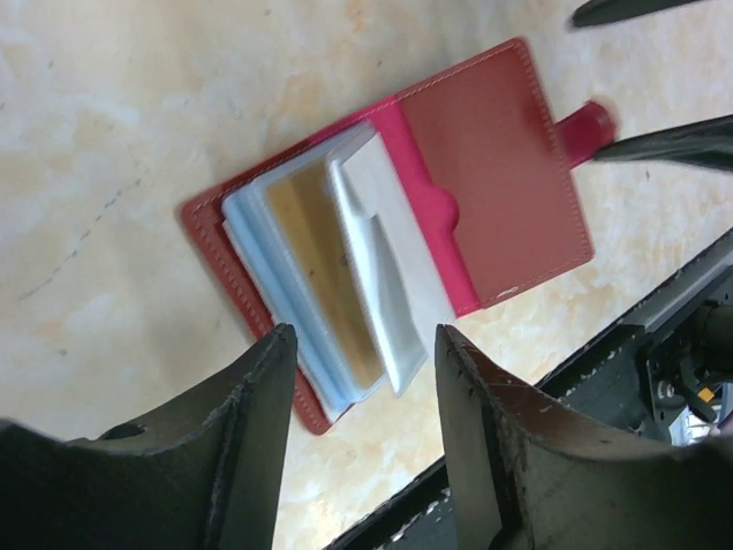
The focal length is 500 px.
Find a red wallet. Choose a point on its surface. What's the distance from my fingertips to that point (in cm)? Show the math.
Where the fingertips would meet: at (364, 338), depth ≈ 14.9 cm
Red wallet: at (483, 155), depth ≈ 20.8 cm
Ahead = object depth − fingertip depth = 20.8 − 14.9 = 5.9 cm
Right of the fingertips ≈ 5.0 cm
Down from the fingertips ≈ -6.9 cm
Distance = √(ahead² + right² + down²) = √(5.9² + 5.0² + (-6.9)²) = 10.4 cm
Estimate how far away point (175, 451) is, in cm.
5.9
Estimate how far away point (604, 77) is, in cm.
32.2
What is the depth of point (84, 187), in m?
0.150
